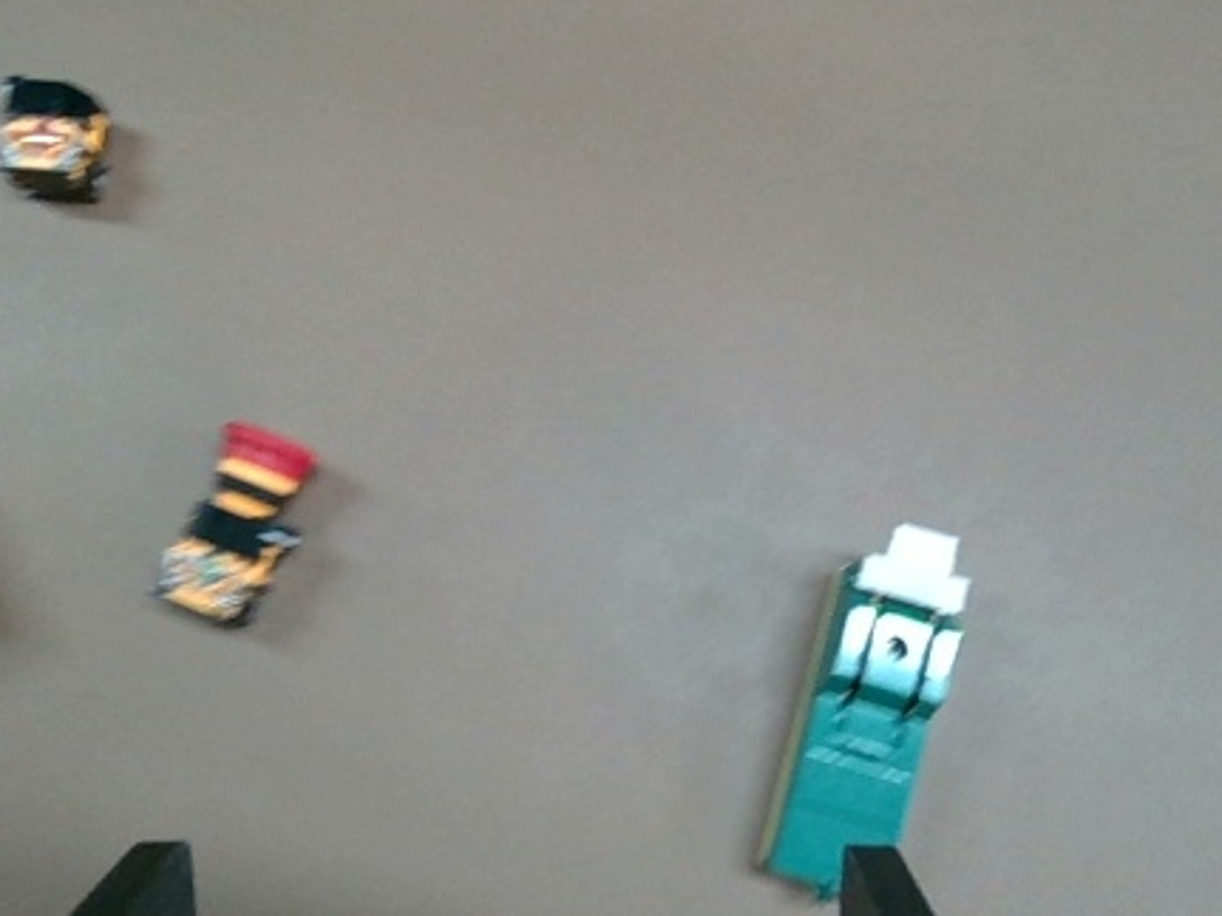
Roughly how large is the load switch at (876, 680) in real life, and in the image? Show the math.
Physical span ≈ 13.9 cm
Edge pixels: (812, 893), (922, 529)
Span in pixels = √((922 − 812)² + (893 − 529)²) = 380 px
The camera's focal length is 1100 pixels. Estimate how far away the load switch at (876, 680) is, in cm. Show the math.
Depth = focal length × physical span ÷ span in pixels = 1100 × 13.9 ÷ 380 = 40.2 cm
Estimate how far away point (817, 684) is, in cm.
41.6
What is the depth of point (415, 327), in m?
0.466
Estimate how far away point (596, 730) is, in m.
0.434
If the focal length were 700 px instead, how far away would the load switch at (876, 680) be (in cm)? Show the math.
Depth = focal length × physical span ÷ span in pixels = 700 × 13.9 ÷ 380 = 25.6 cm
